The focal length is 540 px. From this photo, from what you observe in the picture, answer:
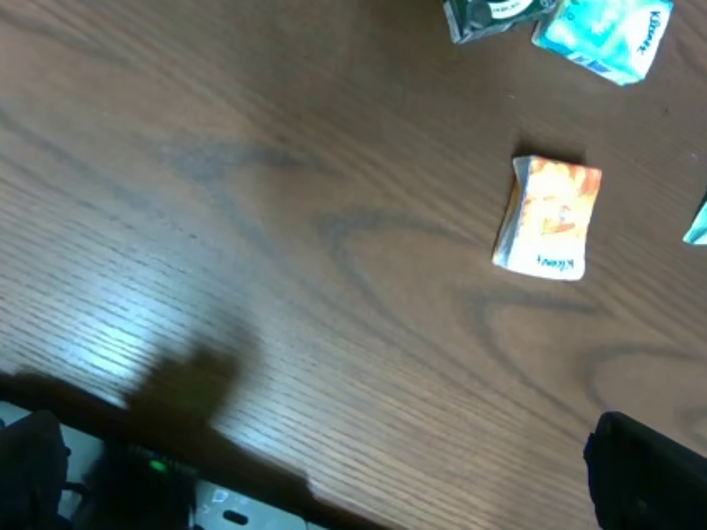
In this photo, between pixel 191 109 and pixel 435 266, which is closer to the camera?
pixel 191 109

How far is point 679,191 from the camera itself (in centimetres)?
40.3

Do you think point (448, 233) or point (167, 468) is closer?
point (167, 468)

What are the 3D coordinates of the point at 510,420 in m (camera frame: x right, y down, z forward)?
(0.109, 0.109, 0.389)

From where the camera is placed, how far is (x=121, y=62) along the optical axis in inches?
12.18

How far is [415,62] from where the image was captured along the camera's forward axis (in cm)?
35.0

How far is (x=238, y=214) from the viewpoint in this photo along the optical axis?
1.093ft

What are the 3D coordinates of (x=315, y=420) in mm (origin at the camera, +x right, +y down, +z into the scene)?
(-26, 102, 357)

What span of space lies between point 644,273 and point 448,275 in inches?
5.90

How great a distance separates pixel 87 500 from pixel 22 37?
10.57 inches

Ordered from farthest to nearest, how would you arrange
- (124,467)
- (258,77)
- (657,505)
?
1. (258,77)
2. (124,467)
3. (657,505)

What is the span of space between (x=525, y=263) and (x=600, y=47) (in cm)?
14.4

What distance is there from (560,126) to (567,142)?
0.49 inches

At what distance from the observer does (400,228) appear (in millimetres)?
357

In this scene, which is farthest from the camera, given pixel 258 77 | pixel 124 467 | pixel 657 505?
pixel 258 77

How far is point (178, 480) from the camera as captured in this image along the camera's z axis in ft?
1.025

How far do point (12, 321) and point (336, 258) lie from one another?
199 mm

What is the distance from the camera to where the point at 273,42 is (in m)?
0.328

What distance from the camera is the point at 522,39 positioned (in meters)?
0.365

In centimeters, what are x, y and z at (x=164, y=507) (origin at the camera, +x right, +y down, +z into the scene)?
(-11.0, 14.1, 31.1)

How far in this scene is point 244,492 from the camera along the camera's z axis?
0.350 meters

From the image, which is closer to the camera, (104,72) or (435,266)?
(104,72)

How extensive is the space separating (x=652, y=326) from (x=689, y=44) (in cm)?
20.4
